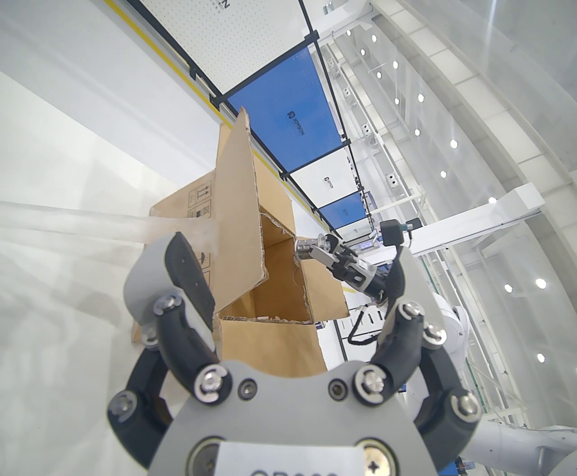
**What's farther from the viewpoint: point column 381, row 194 or point column 391, row 232?
A) point column 391, row 232
B) point column 381, row 194**
B) point column 381, row 194

**Camera-to-point column 404, row 79 range?
A) 841 cm
B) 599 cm
C) 426 cm
D) 303 cm**
B) 599 cm

**Find out if the box @ column 270, row 343 is farther than 53 cm from the camera
A) Yes
B) No**
B) No

**What's the depth to point column 83, row 210?
A) 57 cm
B) 112 cm
C) 29 cm**
C) 29 cm

**Compared with point column 522, row 347, is point column 312, row 57 farther from the camera?
A) No
B) Yes**
A) No

